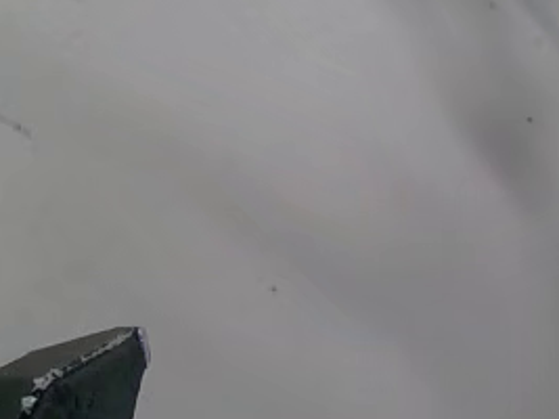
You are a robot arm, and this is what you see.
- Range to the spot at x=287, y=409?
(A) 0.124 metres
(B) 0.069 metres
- A
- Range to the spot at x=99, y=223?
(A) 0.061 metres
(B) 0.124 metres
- B
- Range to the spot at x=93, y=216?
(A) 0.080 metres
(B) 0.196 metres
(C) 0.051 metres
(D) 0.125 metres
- D
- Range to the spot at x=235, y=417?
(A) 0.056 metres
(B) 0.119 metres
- B
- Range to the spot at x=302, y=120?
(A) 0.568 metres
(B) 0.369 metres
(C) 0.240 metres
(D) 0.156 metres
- D
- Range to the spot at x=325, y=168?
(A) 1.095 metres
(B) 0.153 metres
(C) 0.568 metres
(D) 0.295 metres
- B
